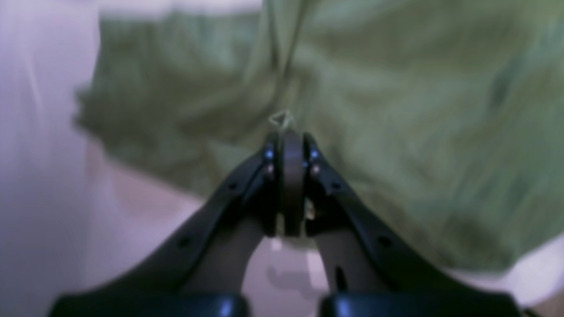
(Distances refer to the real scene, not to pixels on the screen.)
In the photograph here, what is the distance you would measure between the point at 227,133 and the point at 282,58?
6.7 centimetres

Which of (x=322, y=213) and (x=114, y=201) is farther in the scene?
(x=114, y=201)

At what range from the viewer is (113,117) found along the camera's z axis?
189mm

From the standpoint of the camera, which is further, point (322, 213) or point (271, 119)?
point (271, 119)

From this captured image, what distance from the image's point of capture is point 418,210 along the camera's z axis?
0.548 feet

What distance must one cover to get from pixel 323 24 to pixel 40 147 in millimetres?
241

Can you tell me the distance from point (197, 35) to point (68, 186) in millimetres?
157

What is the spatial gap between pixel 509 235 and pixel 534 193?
3.2cm

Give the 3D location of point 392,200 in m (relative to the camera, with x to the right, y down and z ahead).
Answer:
(0.077, 0.029, 0.168)

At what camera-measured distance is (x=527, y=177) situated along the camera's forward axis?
6.15 inches

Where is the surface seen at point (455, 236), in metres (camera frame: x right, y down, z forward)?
(0.118, 0.053, 0.163)

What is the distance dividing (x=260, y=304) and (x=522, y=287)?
176mm

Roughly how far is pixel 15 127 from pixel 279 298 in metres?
0.255

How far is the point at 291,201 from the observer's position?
0.097 m

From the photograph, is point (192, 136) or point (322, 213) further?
point (192, 136)

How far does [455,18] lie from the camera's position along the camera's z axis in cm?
16.2

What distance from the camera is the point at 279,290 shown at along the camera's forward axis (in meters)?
0.182

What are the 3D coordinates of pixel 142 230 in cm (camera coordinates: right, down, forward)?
(-10.7, 5.5, 19.0)

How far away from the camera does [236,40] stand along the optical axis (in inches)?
7.09

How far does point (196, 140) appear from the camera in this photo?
0.185 metres

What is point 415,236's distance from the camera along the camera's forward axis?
0.166 meters
